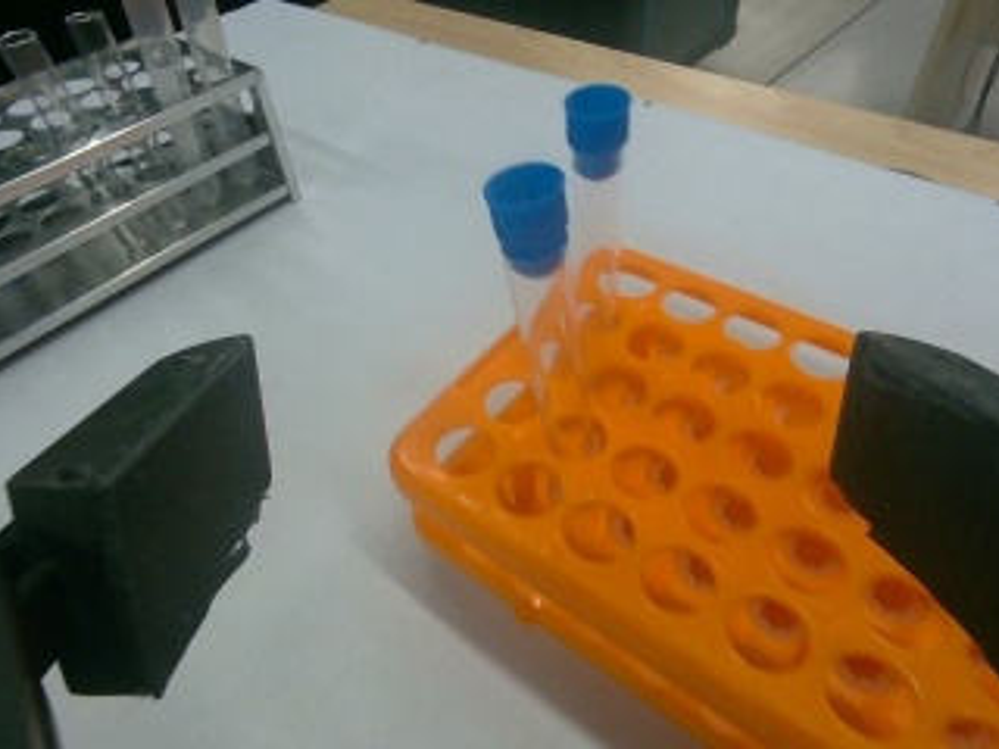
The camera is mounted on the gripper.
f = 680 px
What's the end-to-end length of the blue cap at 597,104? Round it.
2 cm
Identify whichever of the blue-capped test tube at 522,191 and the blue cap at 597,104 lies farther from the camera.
the blue cap
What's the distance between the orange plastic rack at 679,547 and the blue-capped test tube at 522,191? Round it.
9 cm
